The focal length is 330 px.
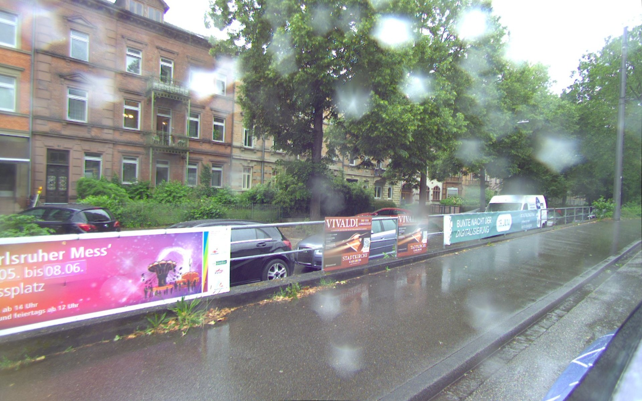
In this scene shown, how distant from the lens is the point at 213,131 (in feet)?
86.9

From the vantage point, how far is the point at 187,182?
25.9 meters

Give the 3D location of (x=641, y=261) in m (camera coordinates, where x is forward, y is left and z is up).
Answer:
(7.96, -7.79, -1.50)

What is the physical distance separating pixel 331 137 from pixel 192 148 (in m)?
10.6

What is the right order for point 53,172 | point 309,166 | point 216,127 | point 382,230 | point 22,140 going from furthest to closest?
point 216,127, point 53,172, point 22,140, point 309,166, point 382,230

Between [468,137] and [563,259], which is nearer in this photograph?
[563,259]

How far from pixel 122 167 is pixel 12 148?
577 cm

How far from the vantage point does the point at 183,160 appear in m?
24.8

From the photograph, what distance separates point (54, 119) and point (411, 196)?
3980cm

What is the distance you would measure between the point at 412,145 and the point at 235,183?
655 inches

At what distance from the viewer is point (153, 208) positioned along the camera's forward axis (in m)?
20.0

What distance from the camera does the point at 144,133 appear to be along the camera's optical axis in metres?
22.7

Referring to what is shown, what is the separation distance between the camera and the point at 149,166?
72.3 ft

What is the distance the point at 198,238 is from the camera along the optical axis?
3.91 m

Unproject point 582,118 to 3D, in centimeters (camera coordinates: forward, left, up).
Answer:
(3204, -2565, 731)

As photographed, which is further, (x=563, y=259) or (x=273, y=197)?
(x=273, y=197)

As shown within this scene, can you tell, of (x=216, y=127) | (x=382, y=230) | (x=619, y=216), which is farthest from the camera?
(x=216, y=127)

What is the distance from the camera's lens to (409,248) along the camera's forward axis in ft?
22.5

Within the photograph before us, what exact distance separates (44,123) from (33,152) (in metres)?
1.75

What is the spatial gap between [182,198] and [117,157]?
16.6 feet

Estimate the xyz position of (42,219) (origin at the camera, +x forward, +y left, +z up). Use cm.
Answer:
(915, 754, -61)

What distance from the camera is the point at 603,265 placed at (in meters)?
6.91

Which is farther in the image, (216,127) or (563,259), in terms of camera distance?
(216,127)
